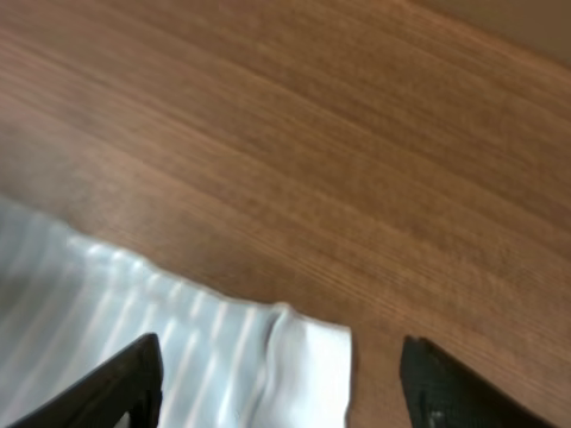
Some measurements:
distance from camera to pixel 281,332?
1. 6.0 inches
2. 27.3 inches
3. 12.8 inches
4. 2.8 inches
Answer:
1.
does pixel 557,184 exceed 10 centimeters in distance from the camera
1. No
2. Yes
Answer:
2.
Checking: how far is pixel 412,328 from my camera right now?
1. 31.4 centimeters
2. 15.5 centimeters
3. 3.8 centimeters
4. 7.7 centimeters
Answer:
2.
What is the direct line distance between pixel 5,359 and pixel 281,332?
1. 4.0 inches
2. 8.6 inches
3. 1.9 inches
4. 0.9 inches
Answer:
1.
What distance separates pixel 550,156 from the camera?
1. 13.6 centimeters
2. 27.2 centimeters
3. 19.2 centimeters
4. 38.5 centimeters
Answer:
3.
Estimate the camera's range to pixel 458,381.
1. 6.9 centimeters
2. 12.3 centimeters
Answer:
1.
